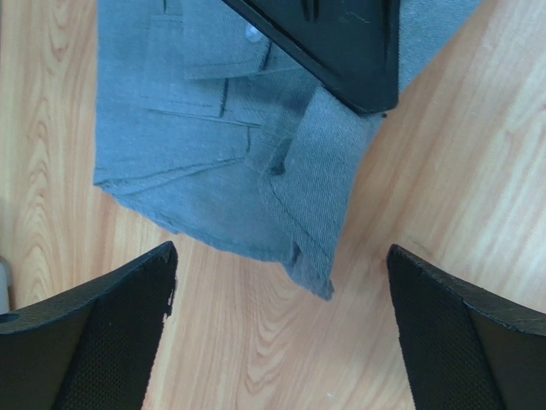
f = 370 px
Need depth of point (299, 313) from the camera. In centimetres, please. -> 22.3 cm.
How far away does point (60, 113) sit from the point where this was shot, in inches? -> 10.6 in.
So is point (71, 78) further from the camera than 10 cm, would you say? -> Yes.
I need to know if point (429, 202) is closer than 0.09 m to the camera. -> No.
